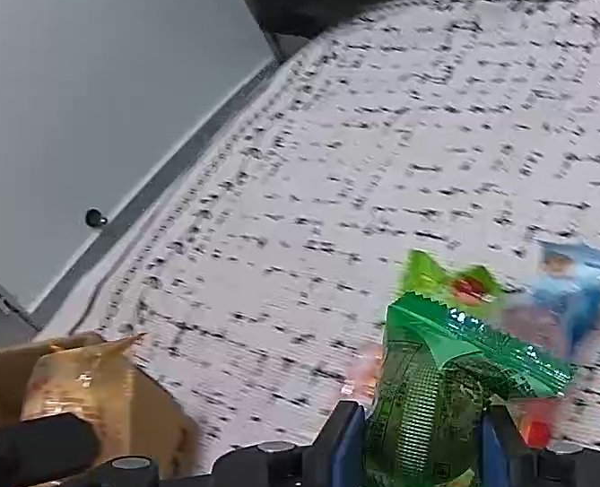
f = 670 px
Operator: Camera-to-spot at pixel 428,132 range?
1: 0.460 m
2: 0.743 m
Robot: 1
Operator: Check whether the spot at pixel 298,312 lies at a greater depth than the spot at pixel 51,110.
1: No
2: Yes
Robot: 1
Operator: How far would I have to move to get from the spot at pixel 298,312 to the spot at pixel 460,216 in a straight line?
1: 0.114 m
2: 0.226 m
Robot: 1
